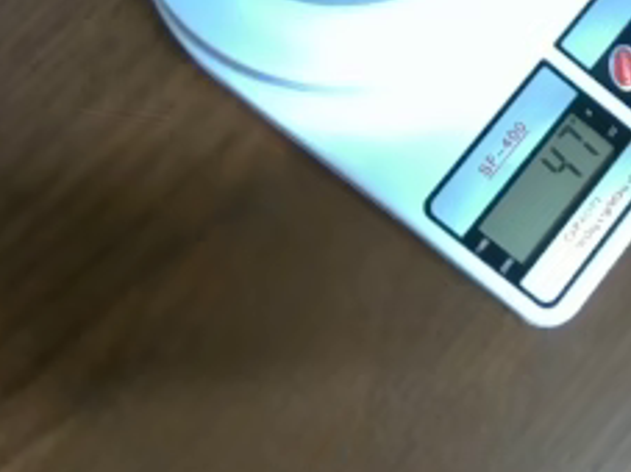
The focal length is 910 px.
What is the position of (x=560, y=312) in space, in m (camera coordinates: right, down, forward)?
(0.080, 0.025, 0.290)

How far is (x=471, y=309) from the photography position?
0.310 m

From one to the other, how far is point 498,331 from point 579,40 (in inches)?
4.12

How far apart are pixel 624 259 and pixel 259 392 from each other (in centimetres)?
13.3

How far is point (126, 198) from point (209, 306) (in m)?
0.050

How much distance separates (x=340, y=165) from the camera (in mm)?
307

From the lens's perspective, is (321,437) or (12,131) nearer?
(321,437)

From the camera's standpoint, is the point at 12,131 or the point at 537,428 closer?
the point at 537,428

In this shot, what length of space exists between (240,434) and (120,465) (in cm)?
4.0

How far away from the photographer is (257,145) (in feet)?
1.107

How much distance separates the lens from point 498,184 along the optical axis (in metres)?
0.297

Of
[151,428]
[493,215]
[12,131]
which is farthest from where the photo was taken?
[12,131]

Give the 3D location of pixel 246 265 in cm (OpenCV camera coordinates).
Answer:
(-2.2, 1.0, 32.9)

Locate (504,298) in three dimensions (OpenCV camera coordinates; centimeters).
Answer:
(6.2, 2.1, 29.3)

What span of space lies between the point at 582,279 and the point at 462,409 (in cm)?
6.0

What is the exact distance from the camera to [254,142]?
0.338 meters

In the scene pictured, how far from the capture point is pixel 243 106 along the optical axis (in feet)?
1.120

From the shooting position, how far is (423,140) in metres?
0.302

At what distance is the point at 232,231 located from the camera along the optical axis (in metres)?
0.332

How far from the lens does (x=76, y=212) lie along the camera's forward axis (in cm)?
34.5

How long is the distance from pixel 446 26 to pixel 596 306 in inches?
4.26

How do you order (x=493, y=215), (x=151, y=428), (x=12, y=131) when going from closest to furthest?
1. (x=493, y=215)
2. (x=151, y=428)
3. (x=12, y=131)

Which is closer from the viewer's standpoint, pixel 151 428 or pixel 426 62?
pixel 426 62
